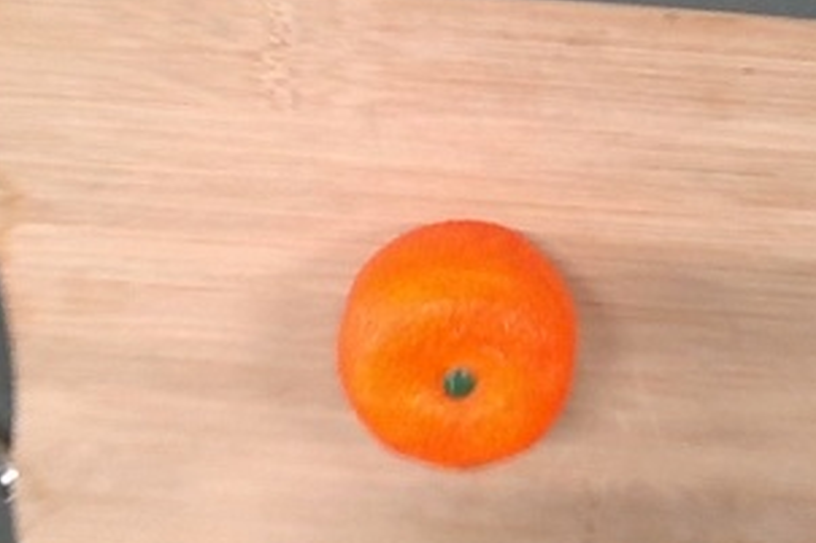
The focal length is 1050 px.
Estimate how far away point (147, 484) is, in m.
0.35
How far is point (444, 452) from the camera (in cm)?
28.3
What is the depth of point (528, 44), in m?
0.30
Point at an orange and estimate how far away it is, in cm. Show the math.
Location: (455, 344)
Edge pixels: (442, 468), (473, 222)
Size in pixels = sqrt((473 - 442)^2 + (468 - 222)^2) = 248 px
Real size: about 6.8 cm
Depth = focal length * real size / size in pixels = 1050 * 6.8 / 248 = 28.8 cm
